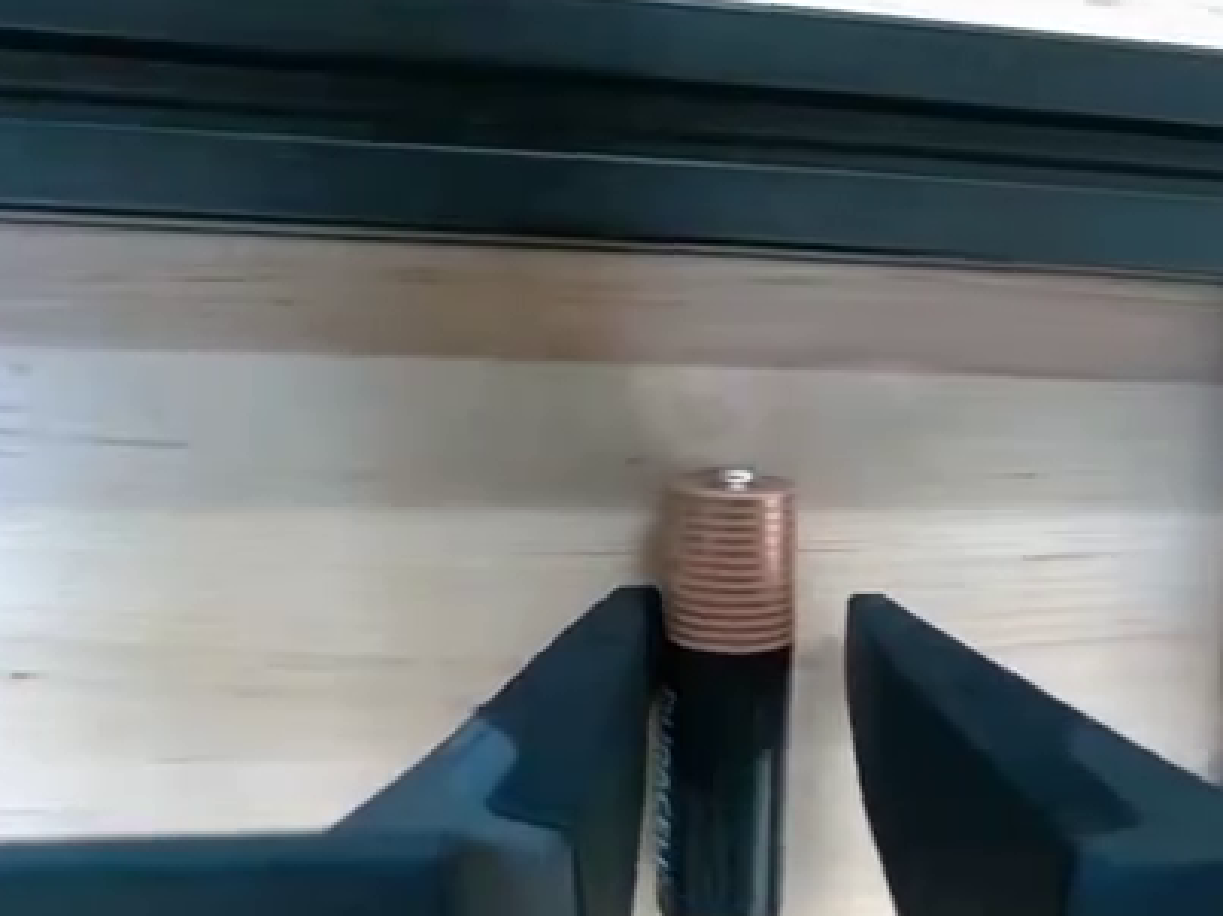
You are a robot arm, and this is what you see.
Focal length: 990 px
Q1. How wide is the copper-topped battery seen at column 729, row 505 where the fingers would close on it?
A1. The width of the copper-topped battery seen at column 729, row 505 is 0.5 in.

